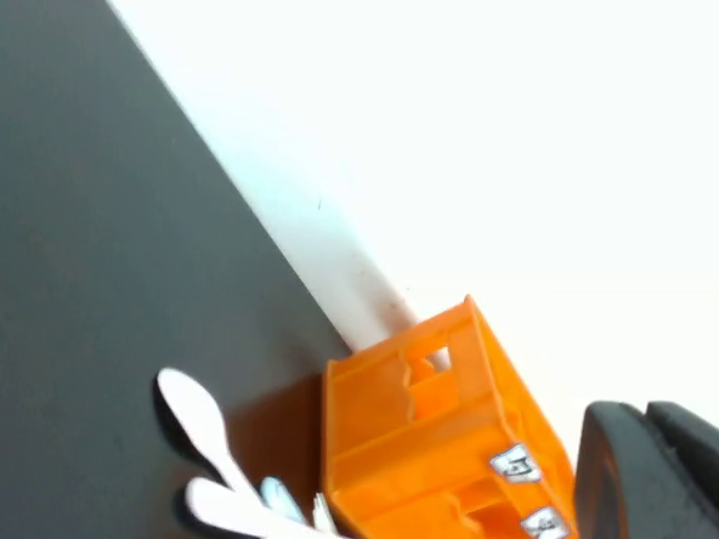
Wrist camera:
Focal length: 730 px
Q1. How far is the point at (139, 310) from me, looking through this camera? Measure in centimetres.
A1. 38.3 centimetres.

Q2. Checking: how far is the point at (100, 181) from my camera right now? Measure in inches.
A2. 16.0 inches.

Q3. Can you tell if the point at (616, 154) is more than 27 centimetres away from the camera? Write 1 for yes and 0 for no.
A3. 1

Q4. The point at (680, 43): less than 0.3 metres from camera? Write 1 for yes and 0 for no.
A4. 0

